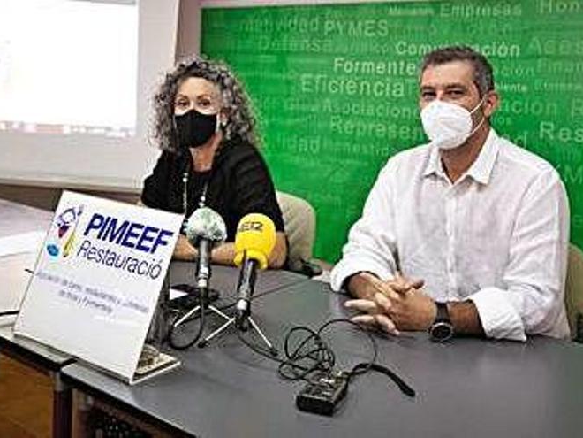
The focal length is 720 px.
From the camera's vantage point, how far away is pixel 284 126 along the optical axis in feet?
10.5

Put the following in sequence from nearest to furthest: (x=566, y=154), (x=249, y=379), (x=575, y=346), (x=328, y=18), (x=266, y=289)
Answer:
(x=249, y=379)
(x=575, y=346)
(x=266, y=289)
(x=566, y=154)
(x=328, y=18)

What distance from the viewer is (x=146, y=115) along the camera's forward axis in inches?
135

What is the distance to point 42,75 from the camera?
336 cm

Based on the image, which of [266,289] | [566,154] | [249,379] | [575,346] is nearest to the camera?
[249,379]

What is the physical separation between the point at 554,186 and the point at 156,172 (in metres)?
1.33

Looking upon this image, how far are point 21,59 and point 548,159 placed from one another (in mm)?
2369

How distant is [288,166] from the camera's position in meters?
3.19

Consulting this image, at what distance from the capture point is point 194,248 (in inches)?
62.1

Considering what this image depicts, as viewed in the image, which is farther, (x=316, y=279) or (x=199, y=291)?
(x=316, y=279)

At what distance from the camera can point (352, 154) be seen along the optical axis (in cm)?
296

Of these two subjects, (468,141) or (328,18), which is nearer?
(468,141)

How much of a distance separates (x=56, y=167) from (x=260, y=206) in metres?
1.63

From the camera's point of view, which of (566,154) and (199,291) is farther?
(566,154)

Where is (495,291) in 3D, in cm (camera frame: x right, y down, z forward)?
(44, 16, 156)

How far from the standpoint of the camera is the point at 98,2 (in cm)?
332

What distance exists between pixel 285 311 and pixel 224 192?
0.78 meters

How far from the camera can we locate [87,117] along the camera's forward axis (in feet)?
11.2

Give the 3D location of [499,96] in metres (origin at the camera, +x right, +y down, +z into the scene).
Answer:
(0.69, -0.40, 2.41)

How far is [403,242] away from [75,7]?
6.98ft

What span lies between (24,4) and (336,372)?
2.76 metres

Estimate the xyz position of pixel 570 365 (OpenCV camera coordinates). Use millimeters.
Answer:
(521, 273, 1362)

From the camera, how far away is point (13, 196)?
3.81 m
